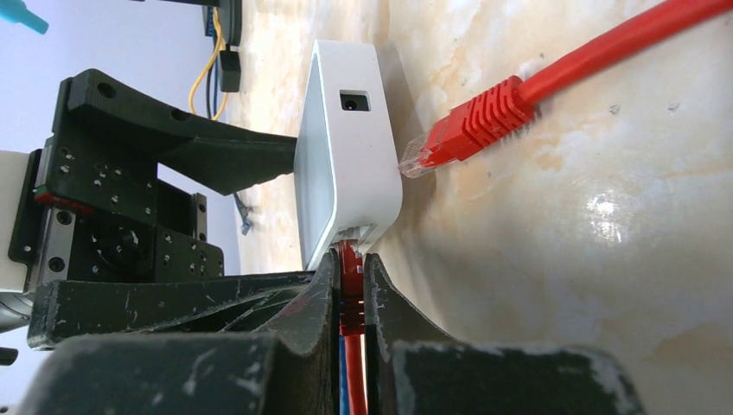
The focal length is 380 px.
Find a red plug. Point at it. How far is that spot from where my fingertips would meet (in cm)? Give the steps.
Where the fingertips would meet: pixel (356, 261), depth ≈ 14.9 cm
Red plug: pixel (494, 114), depth ≈ 9.2 cm
Ahead = object depth - fingertip depth = 9.2 - 14.9 = -5.7 cm
Right of the fingertips ≈ 3.6 cm
Down from the fingertips ≈ -4.4 cm
Total distance = √(ahead² + right² + down²) = √((-5.7)² + 3.6² + (-4.4)²) = 8.1 cm
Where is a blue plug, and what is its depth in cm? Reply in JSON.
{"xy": [28, 17], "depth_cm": 46.4}
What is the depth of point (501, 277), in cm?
10.7
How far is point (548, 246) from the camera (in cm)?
9.2
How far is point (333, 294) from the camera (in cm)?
10.1
